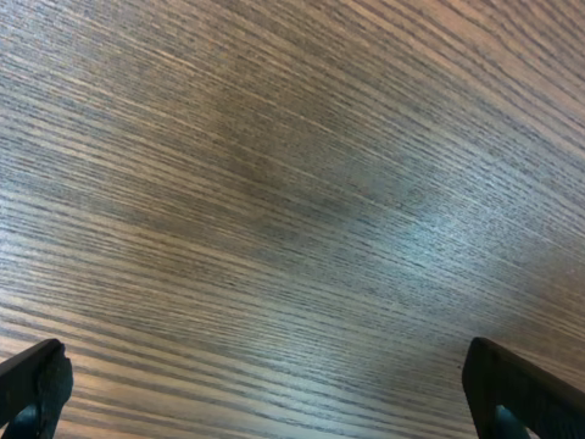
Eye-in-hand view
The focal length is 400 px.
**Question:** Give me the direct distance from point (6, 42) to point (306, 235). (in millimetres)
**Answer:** 99

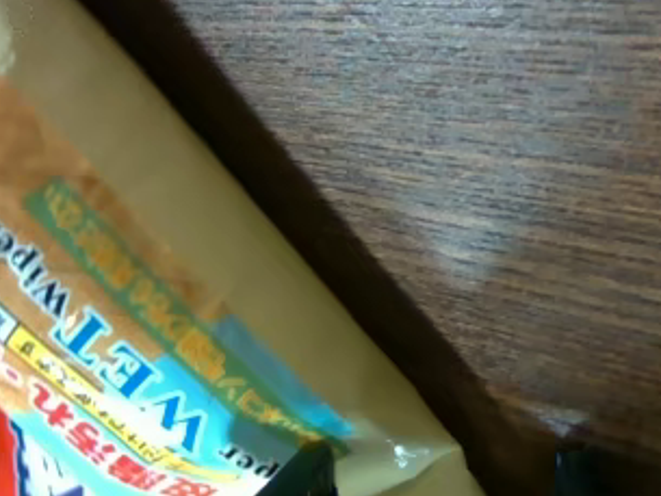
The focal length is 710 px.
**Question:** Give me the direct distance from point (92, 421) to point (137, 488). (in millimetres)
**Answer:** 13

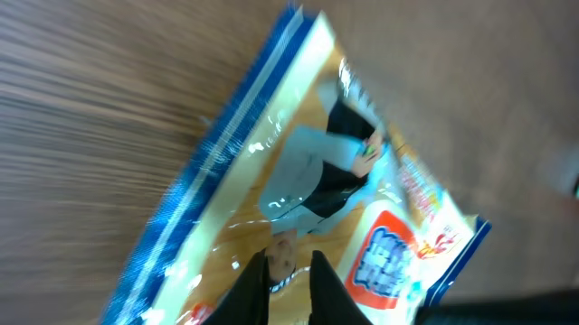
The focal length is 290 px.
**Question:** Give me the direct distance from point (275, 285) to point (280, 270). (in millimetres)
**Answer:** 6

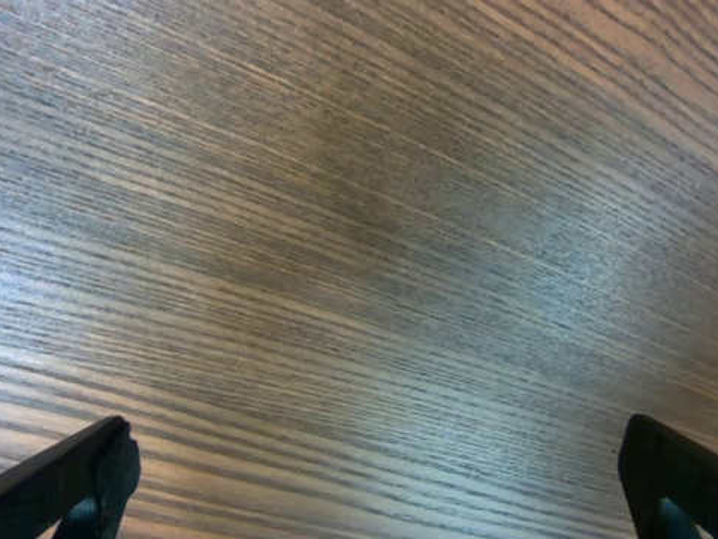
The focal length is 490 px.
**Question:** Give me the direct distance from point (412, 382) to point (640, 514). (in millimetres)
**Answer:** 69

